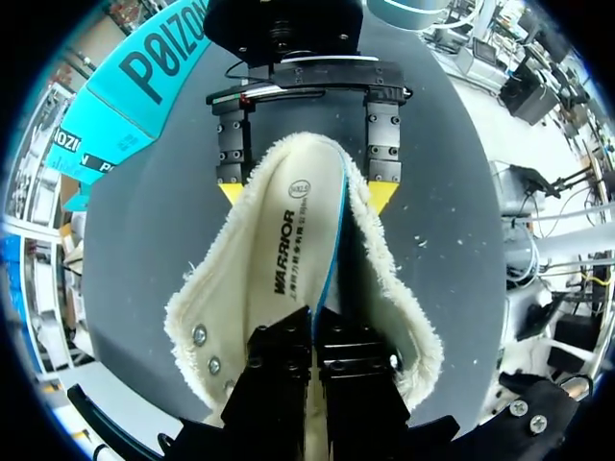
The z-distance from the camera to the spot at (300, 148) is 12 centimetres.
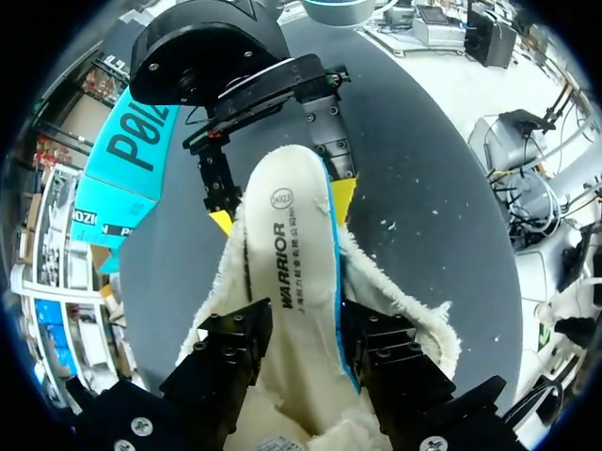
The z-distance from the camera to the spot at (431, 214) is 13 centimetres.
